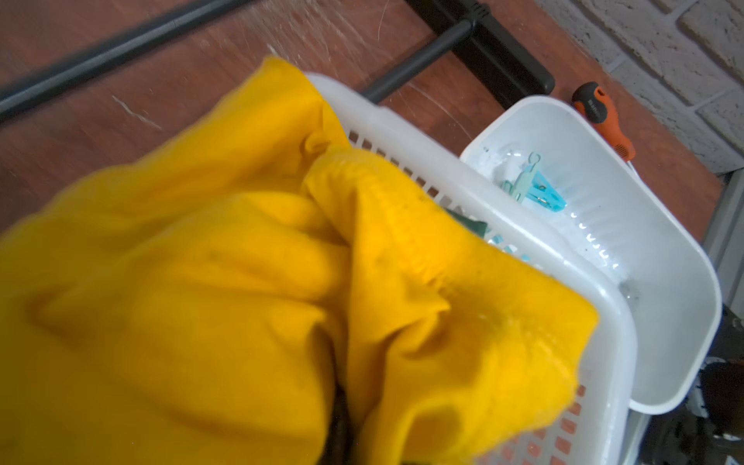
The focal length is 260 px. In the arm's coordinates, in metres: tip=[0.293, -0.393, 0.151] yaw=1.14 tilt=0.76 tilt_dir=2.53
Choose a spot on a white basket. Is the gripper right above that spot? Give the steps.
White basket: pixel (582, 440)
Going straight down, the gripper lands at: (340, 347)
Error right in the image ≈ 0.126 m
Error up in the image ≈ -0.038 m
Image right, in the arm's axes = (cos(yaw), sin(yaw)) = (cos(1.14), sin(1.14)) = (0.418, 0.909)
Image up, in the arm's axes = (-sin(yaw), cos(yaw)) = (-0.909, 0.418)
Move = error right × image right + error up × image up = 0.126 × (0.418, 0.909) + (-0.038) × (-0.909, 0.418) = (0.087, 0.099) m
Target = tip + move = (0.293, -0.393) + (0.087, 0.099) = (0.380, -0.294) m
Distance to move = √(0.087² + 0.099²) = 0.132 m
Lined up (within 0.02 m)? 0.132 ≥ 0.02, so no
